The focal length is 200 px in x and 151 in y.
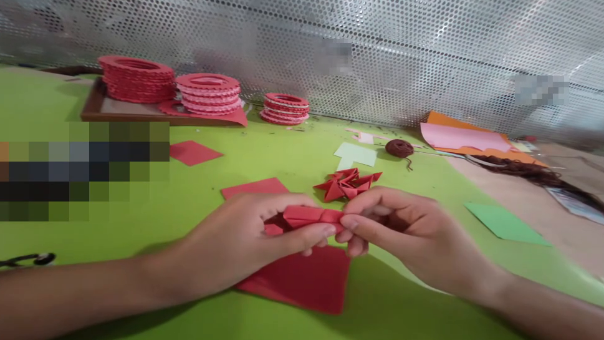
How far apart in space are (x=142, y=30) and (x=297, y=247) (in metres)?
1.94

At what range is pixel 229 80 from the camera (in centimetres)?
39.9

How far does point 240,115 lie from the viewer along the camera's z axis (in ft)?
1.41

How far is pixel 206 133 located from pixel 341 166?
261 millimetres

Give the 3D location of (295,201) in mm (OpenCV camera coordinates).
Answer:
(-4, 28, 137)

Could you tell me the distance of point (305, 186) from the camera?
0.27 metres

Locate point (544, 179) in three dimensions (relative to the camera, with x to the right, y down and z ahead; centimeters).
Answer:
(57.6, 2.9, 45.9)

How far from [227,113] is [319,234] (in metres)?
0.39

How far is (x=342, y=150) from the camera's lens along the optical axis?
1.289ft

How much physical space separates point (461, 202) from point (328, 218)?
0.924 ft

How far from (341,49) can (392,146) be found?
1.20 m

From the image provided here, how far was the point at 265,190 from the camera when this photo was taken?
25.3 centimetres

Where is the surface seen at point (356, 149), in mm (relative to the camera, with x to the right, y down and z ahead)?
(116, -58, 409)

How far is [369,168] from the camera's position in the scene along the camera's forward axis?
35.1cm

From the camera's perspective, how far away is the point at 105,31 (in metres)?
1.25

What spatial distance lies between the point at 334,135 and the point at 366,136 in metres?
0.09

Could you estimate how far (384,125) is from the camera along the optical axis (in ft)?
2.10

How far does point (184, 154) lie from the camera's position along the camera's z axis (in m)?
0.29
